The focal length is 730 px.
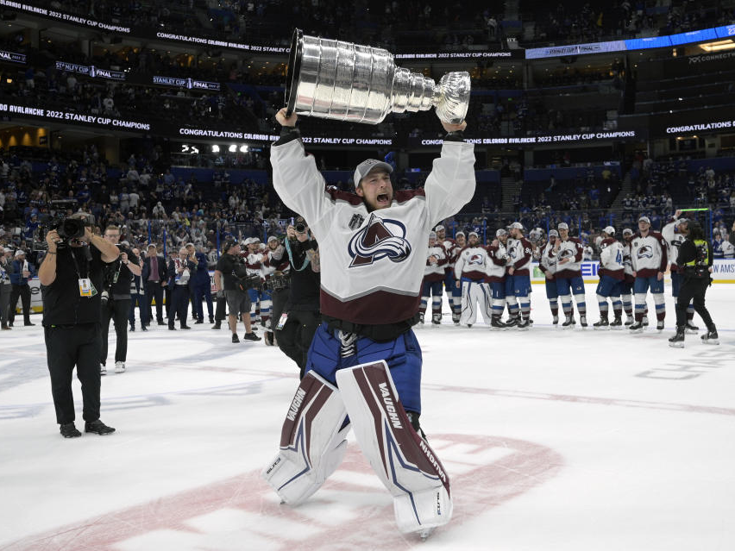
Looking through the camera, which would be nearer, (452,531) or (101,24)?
(452,531)

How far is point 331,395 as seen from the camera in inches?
136

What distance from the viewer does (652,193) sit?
115 feet

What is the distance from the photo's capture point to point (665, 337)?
10980 mm

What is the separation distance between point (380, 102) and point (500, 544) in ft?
6.78

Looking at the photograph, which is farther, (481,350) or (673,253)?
(673,253)

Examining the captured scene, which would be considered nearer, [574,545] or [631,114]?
[574,545]

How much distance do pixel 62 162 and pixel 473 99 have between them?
75.4ft

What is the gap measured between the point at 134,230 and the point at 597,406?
17734 mm

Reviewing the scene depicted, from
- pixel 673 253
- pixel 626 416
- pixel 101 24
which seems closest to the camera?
pixel 626 416

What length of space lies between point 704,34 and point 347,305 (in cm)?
3888

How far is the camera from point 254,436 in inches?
203

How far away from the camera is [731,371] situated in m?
7.53

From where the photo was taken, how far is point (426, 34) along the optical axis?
1687 inches

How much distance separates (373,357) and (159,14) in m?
39.1

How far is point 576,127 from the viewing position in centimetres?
3920

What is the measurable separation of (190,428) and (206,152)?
118 feet

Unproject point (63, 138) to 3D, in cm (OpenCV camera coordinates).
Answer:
(-1526, -689, 3723)

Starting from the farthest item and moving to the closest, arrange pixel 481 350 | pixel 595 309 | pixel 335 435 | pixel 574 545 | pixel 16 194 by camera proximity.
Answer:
pixel 16 194 → pixel 595 309 → pixel 481 350 → pixel 335 435 → pixel 574 545

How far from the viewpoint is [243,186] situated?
3583 cm

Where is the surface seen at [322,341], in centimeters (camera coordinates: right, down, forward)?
(-22, 32, 352)

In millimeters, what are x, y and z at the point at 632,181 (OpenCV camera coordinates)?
(13441, -4764, 36927)

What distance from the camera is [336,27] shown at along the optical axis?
42551 mm
